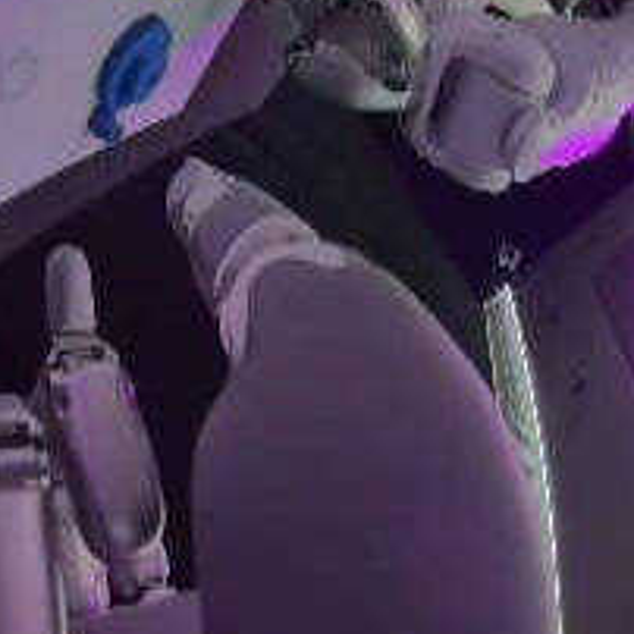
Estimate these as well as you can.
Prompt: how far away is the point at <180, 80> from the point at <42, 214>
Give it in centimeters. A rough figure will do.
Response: Looks like 16 cm.

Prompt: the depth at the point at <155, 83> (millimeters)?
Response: 257 mm from the camera.

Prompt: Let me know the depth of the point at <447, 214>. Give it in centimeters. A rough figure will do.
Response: The camera is 267 cm from the point at <447, 214>.

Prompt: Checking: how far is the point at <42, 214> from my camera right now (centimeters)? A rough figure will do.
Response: 29 cm.

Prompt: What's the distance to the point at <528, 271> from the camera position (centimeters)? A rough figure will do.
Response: Roughly 278 cm from the viewpoint.

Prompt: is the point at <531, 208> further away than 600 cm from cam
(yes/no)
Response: No

